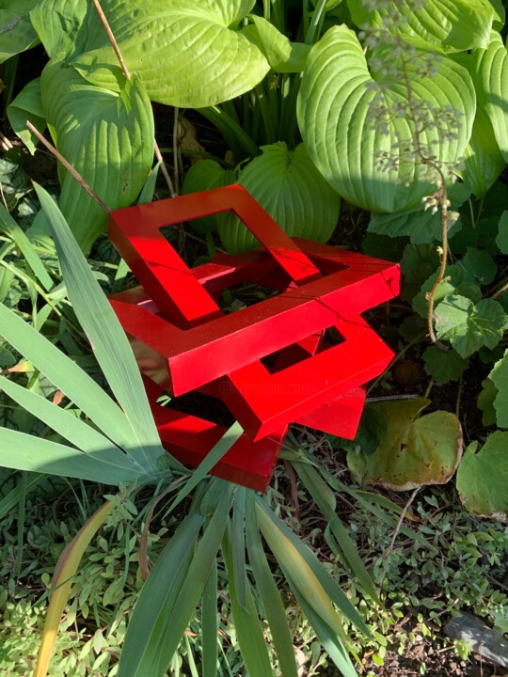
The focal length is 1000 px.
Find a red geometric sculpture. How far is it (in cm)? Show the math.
Location: (253, 340)
Endpoints: (109, 228), (360, 414)
Size in the image = sqrt((360 - 109)**2 + (414 - 228)**2) = 312 px
Real size ~ 37.9 cm
Distance from the camera = focal length * real size / size in the image = 1000 * 37.9 / 312 = 121.5 cm
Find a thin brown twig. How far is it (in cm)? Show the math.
Location: (67, 166)
Endpoints: (26, 120), (109, 212)
Size in the image = sqrt((109 - 26)**2 + (212 - 120)**2) = 124 px
Real size ~ 15.2 cm
Distance from the camera = focal length * real size / size in the image = 1000 * 15.2 / 124 = 122.6 cm
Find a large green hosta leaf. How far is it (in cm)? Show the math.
Location: (97, 145)
Endpoints: (69, 66), (104, 228)
Size in the image = sqrt((104 - 69)**2 + (228 - 66)**2) = 166 px
Real size ~ 22.3 cm
Distance from the camera = focal length * real size / size in the image = 1000 * 22.3 / 166 = 134.3 cm
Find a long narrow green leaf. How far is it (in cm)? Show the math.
Location: (105, 339)
Endpoints: (35, 184), (159, 469)
Size in the image = sqrt((159 - 35)**2 + (469 - 184)**2) = 311 px
Real size ~ 34.5 cm
Distance from the camera = focal length * real size / size in the image = 1000 * 34.5 / 311 = 110.9 cm
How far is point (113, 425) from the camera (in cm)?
111.5
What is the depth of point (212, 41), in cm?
130.7
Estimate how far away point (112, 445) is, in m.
1.117
